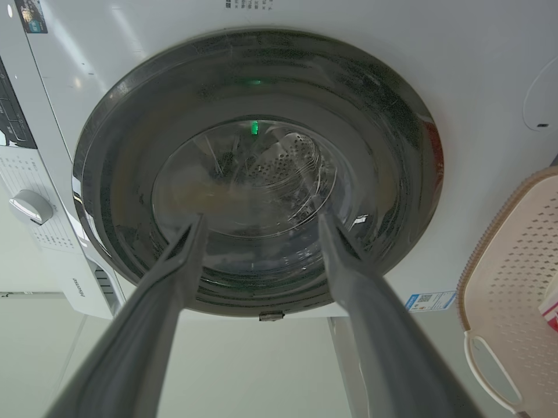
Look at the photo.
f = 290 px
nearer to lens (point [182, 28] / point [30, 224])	point [182, 28]
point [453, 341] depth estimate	68 centimeters
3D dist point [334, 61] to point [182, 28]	16 centimeters
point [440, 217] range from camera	50 centimeters
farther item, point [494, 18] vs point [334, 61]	point [494, 18]
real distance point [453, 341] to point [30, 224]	88 centimeters
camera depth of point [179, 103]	29 centimeters
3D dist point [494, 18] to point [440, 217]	29 centimeters
